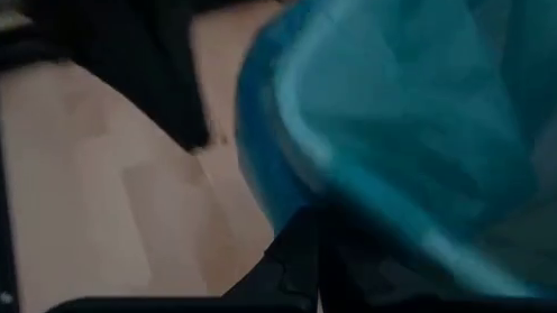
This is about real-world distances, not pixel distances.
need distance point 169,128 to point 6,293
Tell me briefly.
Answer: I'd say 32 centimeters.
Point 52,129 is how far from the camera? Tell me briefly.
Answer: 45 centimeters, roughly.
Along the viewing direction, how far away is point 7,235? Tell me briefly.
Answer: Its depth is about 37 centimeters.
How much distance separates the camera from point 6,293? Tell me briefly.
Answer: Its depth is about 34 centimeters.
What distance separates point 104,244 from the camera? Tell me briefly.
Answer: Around 37 centimeters.
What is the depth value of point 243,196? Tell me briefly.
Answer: It's roughly 40 centimeters from the lens.
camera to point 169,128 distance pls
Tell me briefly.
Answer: Point 169,128 sits about 15 centimeters away.
